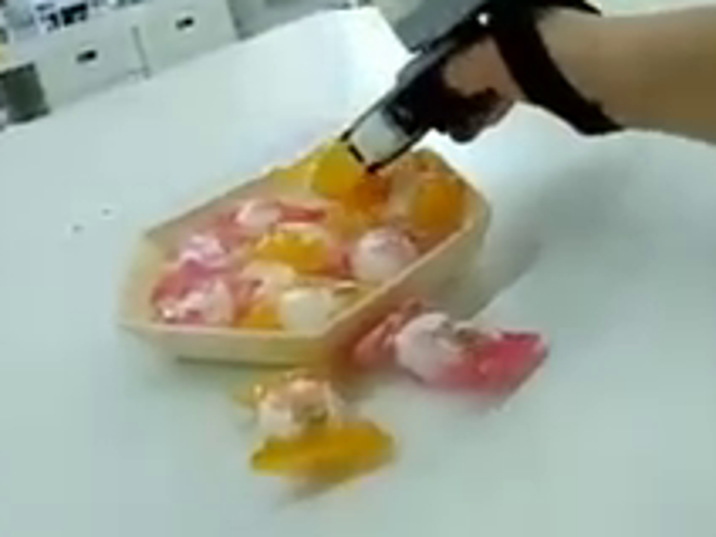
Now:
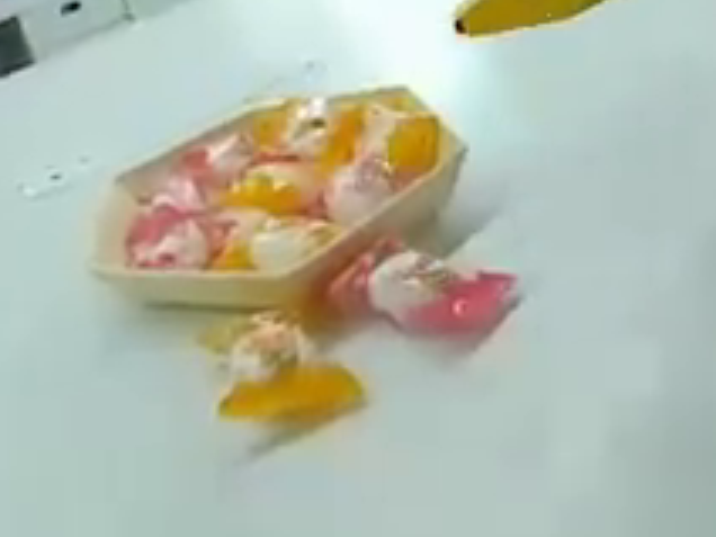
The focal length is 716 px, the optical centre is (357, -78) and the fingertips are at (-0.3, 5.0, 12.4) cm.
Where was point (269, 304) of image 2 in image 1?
[298, 362]
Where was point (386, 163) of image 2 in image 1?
[411, 225]
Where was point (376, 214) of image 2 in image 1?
[403, 276]
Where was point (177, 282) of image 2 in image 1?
[205, 338]
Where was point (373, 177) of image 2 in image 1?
[398, 238]
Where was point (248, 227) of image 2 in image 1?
[274, 286]
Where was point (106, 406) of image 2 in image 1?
[134, 457]
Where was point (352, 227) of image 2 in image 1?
[380, 289]
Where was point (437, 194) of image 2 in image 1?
[463, 255]
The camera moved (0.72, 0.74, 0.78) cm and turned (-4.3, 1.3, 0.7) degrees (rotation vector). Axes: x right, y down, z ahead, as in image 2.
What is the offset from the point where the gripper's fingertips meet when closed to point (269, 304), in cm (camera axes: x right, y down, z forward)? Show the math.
Match in image 1: (298, 362)
Lens distortion: too large to triangulate
Depth ~ 27.3 cm
Right of the camera ~ -3.7 cm
Down from the camera ~ 16.3 cm
Offset = (right, down, depth) - fingertips = (-3.7, 16.3, 27.3) - (-0.3, 5.0, 12.4) = (-3.4, 11.3, 14.9) cm
Between the fingers? no
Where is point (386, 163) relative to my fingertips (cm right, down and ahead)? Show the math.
Match in image 1: (411, 225)
Lens distortion: too large to triangulate
Depth ~ 34.5 cm
Right of the camera ~ 1.5 cm
Down from the camera ~ 12.1 cm
Offset = (right, down, depth) - fingertips = (1.5, 12.1, 34.5) - (-0.3, 5.0, 12.4) = (1.8, 7.1, 22.1) cm
Between the fingers? no
